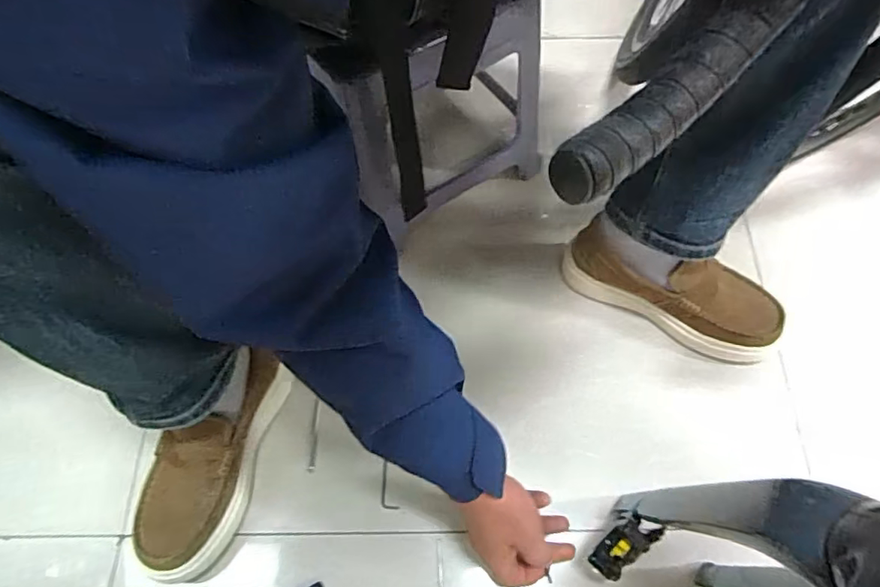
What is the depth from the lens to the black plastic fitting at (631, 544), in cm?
51.4
